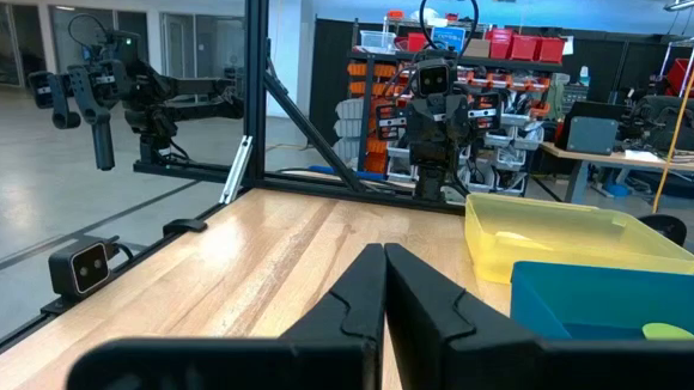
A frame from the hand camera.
[request] What's the 3D distance the spot at pixel (x=257, y=221) to the spot at pixel (x=657, y=7)? Roughly is fine.
[reply] 5.2 m
[request] Is the spot at pixel (x=6, y=75) out past 8 m from the camera?
[reply] no
[request] Which is further into the scene, the spot at pixel (x=616, y=85) or the spot at pixel (x=686, y=147)?
[reply] the spot at pixel (x=616, y=85)
[request] Check: the spot at pixel (x=657, y=7) nearer than 8 m to camera?
[reply] yes
[request] What's the camera's distance to the spot at pixel (x=677, y=108)? Roughly is fine.
[reply] 2.6 m
[request] Depth reading at the spot at pixel (x=126, y=95)? Roughly is fine.
[reply] 0.7 m
[request] Straight-line distance, the spot at pixel (x=6, y=75) to the spot at pixel (x=126, y=95)? Roughly is fine.
[reply] 5.3 m
[request] What's the camera's distance to the spot at pixel (x=257, y=221)? Roughly is fine.
[reply] 0.6 m
